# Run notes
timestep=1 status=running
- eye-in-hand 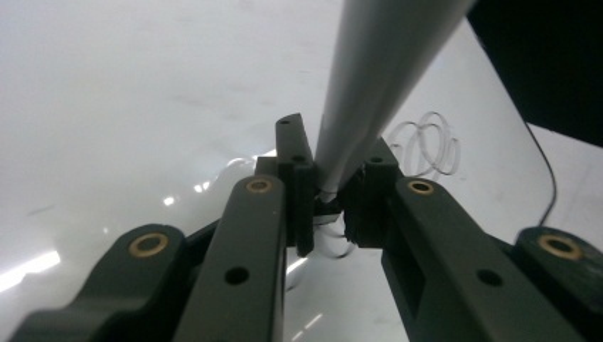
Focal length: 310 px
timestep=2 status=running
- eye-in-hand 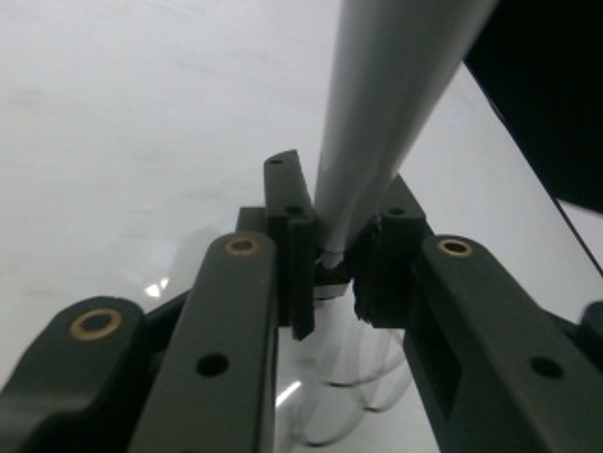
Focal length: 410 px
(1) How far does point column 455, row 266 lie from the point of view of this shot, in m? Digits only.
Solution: 0.074
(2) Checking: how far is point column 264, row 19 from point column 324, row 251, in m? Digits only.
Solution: 0.109
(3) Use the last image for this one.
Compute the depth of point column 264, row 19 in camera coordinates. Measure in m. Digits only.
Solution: 0.159
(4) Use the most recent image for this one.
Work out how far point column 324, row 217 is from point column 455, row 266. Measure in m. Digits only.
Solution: 0.026
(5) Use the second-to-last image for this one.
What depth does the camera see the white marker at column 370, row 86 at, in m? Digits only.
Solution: 0.049
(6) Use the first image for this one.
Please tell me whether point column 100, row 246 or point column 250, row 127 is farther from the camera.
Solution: point column 250, row 127
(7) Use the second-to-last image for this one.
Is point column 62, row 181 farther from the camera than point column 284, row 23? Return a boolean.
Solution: false
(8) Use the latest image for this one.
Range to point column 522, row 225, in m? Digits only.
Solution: 0.198
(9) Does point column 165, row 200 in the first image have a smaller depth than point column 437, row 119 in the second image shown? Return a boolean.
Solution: true
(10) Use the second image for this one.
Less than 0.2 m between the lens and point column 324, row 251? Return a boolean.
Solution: true
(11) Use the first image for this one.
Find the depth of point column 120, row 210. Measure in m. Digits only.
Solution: 0.091
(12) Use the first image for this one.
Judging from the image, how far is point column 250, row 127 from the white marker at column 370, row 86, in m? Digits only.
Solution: 0.080
